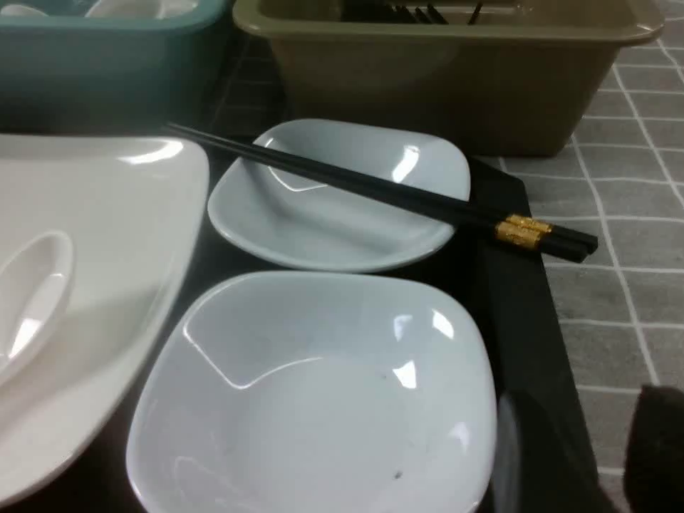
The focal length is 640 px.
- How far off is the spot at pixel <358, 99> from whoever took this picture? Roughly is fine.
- 15 inches
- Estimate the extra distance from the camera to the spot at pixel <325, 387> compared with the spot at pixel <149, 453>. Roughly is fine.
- 2 inches
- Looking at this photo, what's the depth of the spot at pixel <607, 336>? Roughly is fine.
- 12 inches
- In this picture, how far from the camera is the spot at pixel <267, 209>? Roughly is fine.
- 14 inches
